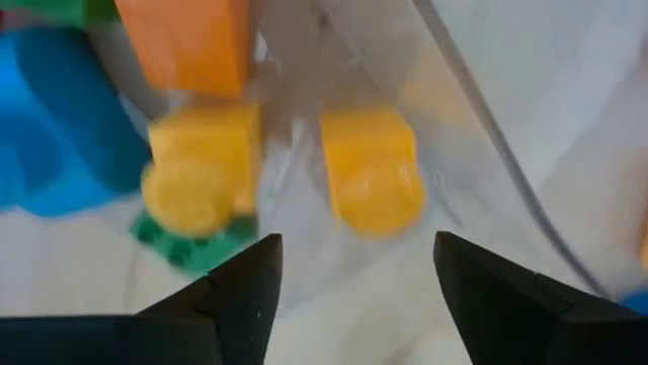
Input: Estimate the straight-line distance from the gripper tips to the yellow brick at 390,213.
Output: 0.016 metres
